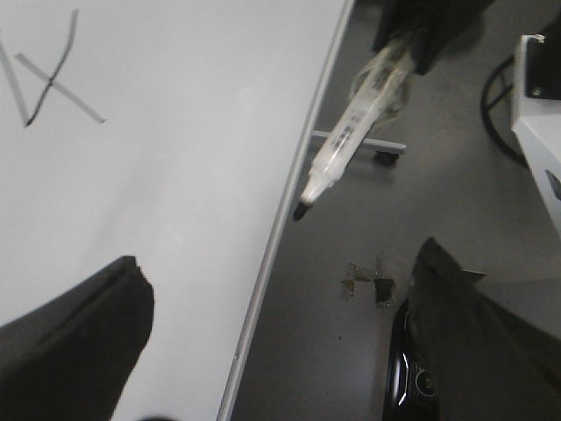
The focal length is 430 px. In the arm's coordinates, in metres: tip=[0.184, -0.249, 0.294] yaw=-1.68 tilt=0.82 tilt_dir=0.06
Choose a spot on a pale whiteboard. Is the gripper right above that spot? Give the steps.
Pale whiteboard: pixel (203, 87)
Spot straight below the gripper: (340, 392)
Error right in the picture ≈ -0.108 m
Error up in the picture ≈ 0.250 m
Picture right, in the arm's axes = (cos(yaw), sin(yaw)) = (cos(-1.68), sin(-1.68)) = (-0.109, -0.994)
Picture up, in the arm's axes = (-sin(yaw), cos(yaw)) = (0.994, -0.109)
Move = error right · picture right + error up · picture up = -0.108 · (-0.109, -0.994) + 0.250 · (0.994, -0.109) = (0.260, 0.080) m
New position = tip + move = (0.184, -0.249) + (0.260, 0.080) = (0.444, -0.169) m
Distance to move = √(0.260² + 0.080²) = 0.272 m
Lined up (within 0.02 m)? 0.272 ≥ 0.02, so no
